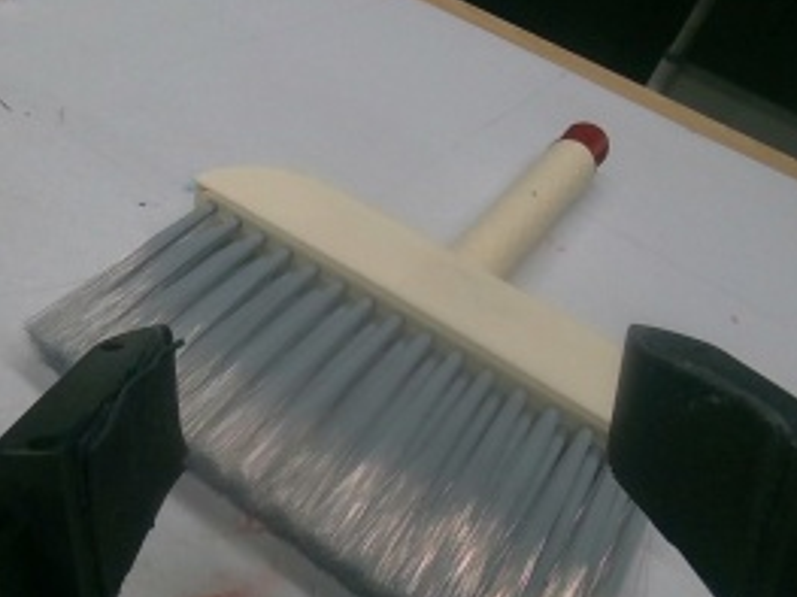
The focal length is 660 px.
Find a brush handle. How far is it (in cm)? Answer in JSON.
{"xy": [507, 231], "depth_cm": 22.1}
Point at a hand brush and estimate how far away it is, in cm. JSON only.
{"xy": [395, 395], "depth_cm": 16.8}
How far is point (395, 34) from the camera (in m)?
0.374
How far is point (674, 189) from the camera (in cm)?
31.7
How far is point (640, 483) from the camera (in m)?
0.091
